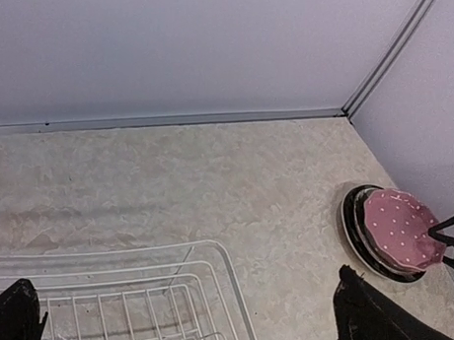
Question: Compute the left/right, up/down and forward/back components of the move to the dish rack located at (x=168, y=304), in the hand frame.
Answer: Shift 17 mm to the left, 291 mm down and 201 mm forward.

